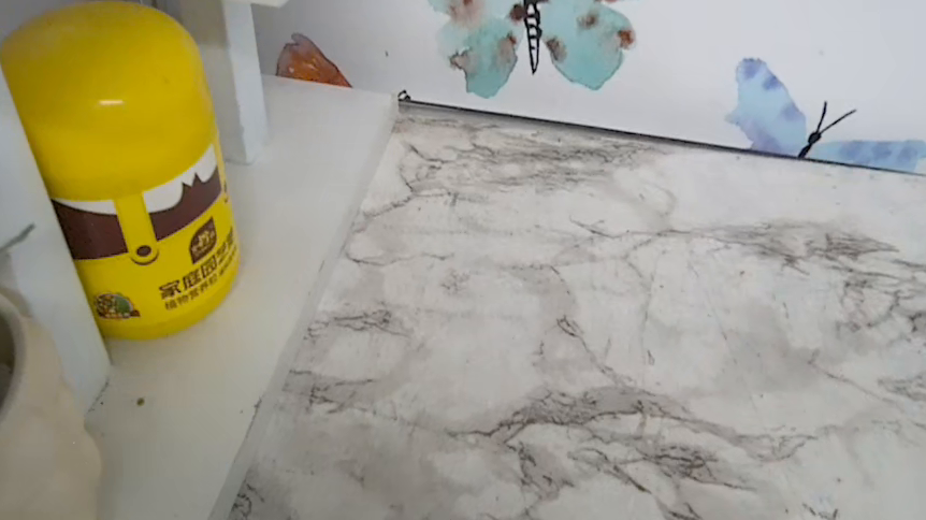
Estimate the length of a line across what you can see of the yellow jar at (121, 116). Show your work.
Real span ≈ 12.5 cm
Edges: (81, 4), (194, 322)
Apparent span = √((194 − 81)² + (322 − 4)²) = 337 px
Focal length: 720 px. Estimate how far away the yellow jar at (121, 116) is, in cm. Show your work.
Depth = focal length × real span / apparent span = 720 × 12.5 / 337 = 26.7 cm
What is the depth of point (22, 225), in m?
0.231
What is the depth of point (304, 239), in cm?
35.8
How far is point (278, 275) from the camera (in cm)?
33.8
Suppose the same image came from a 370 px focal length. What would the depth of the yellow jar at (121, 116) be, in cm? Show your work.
Depth = focal length × real span / apparent span = 370 × 12.5 / 337 = 13.7 cm
